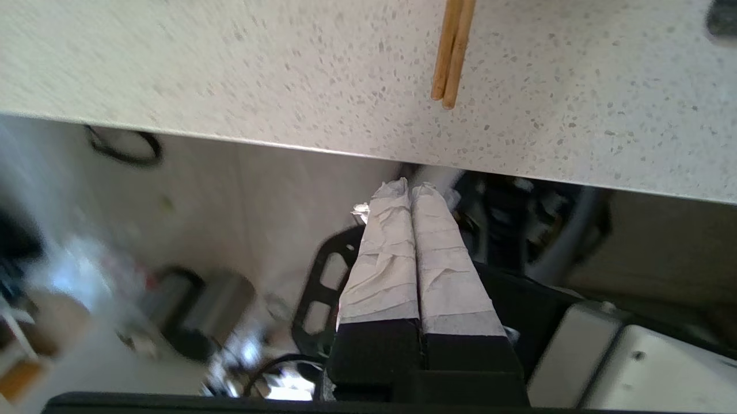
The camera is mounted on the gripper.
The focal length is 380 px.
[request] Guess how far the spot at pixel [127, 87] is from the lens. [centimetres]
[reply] 27.6 cm.
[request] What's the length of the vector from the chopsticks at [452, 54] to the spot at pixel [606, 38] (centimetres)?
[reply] 9.8 cm.
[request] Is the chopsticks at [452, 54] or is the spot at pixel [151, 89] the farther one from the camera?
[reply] The spot at pixel [151, 89].
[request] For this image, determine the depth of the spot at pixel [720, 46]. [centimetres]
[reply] 21.2 cm.
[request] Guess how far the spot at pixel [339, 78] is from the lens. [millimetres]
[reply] 251 mm.
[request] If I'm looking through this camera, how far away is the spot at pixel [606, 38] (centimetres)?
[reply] 21.8 cm.
